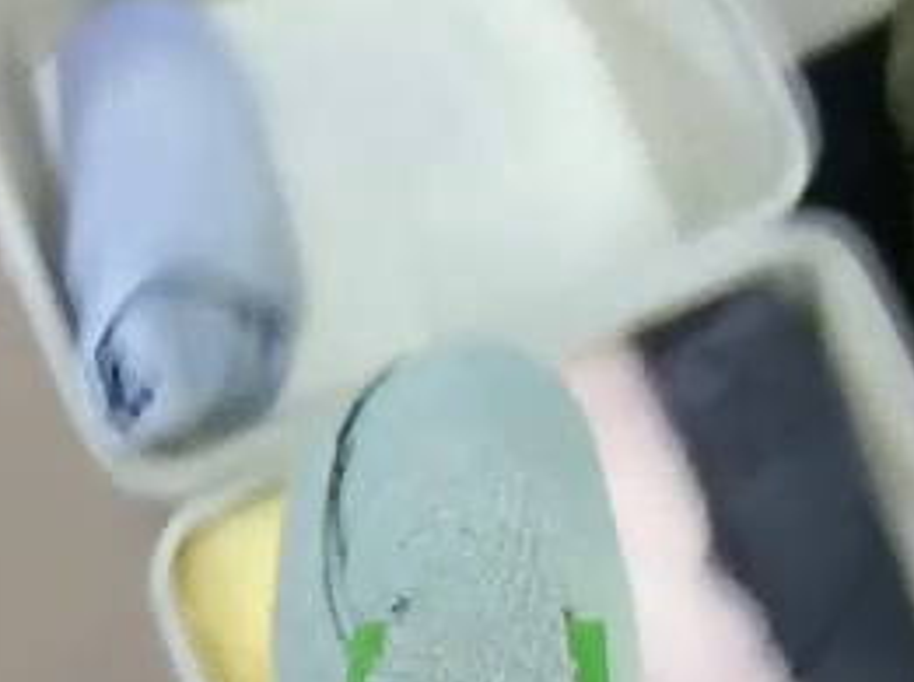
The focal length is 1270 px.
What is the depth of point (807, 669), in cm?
50.6
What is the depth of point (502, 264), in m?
0.57
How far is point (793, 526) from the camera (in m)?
0.51
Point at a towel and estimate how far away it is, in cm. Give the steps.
Position in the image: (740, 368)
Edges: (716, 543), (871, 486)
Size in pixels = √((871 − 716)² + (543 − 486)²) = 165 px
True size ≈ 7.0 cm
Distance from the camera = focal length × true size / size in pixels = 1270 × 7.0 / 165 = 53.9 cm
